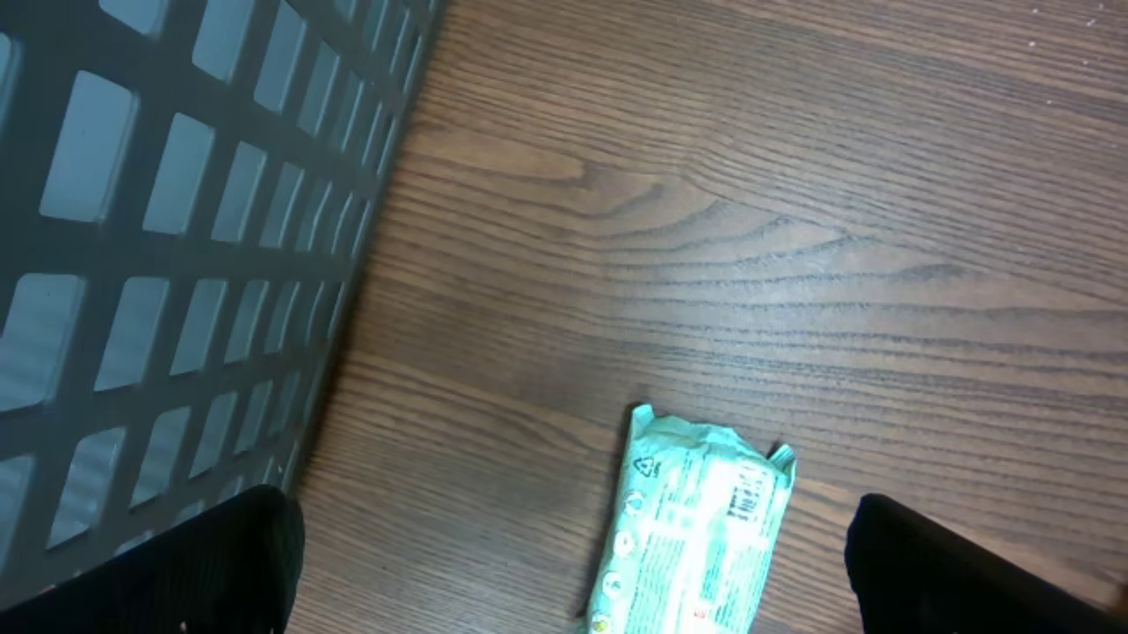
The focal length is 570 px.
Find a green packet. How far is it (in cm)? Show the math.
Location: (702, 490)
Edges: (613, 518), (769, 557)
Apparent size = sqrt((769 - 613)^2 + (557 - 518)^2) = 161 px
Physical size: about 7.1 cm
Distance = focal length * physical size / apparent size = 570 * 7.1 / 161 = 25.1 cm
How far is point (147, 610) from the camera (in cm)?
6.5
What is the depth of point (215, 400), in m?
0.183
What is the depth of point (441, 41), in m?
0.287
